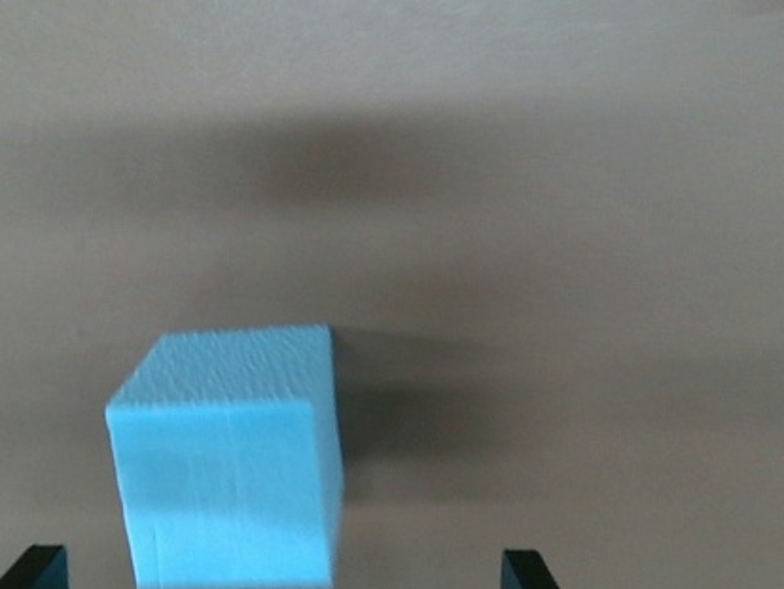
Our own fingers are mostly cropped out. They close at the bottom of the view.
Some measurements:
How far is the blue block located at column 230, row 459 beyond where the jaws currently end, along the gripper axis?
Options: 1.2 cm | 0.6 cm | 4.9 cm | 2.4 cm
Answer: 4.9 cm
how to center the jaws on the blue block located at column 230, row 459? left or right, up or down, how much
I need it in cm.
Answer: left by 2.0 cm, then up by 0.8 cm
